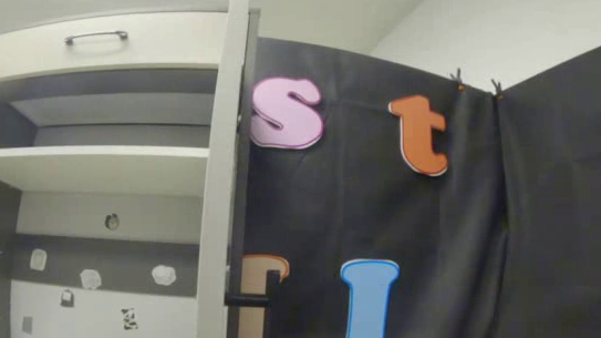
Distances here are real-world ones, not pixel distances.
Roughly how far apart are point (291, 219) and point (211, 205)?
624mm

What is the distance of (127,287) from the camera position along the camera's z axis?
647 mm

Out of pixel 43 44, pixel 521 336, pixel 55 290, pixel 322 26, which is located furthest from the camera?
pixel 322 26

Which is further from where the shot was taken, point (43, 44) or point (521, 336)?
point (521, 336)

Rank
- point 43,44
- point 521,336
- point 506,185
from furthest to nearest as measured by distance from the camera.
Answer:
point 506,185
point 521,336
point 43,44

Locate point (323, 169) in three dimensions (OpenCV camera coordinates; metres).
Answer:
(0.057, -0.001, 0.878)

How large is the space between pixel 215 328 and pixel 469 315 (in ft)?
2.906

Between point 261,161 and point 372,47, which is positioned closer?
point 261,161

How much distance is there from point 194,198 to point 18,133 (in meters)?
0.440

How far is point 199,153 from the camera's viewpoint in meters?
0.483

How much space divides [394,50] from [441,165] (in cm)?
127.3

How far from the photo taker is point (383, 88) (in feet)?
3.299

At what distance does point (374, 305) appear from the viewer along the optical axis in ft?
2.626

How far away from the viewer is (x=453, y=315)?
2.602ft

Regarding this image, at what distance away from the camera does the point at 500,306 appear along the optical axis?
2.666 ft

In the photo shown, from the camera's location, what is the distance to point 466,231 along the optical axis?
0.871m

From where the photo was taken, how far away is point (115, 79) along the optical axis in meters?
0.532

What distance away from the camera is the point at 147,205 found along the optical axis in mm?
717

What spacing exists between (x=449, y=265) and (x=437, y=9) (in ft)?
4.987

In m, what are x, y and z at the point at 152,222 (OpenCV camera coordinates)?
(-0.318, 0.121, 0.708)

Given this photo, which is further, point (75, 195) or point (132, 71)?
point (75, 195)

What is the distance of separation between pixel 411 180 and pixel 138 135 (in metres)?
0.676

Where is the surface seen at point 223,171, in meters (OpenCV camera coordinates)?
(-0.047, 0.001, 0.217)
